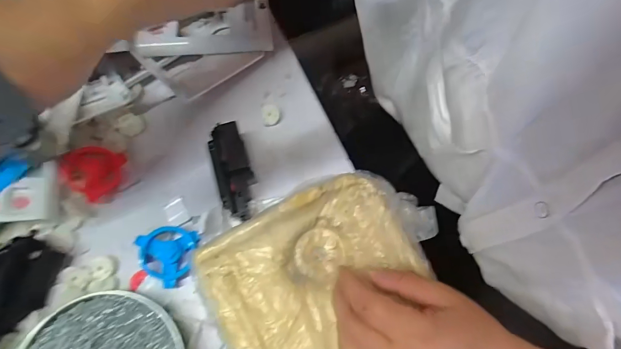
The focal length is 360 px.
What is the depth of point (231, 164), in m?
0.344
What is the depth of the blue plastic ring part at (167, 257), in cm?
33.4
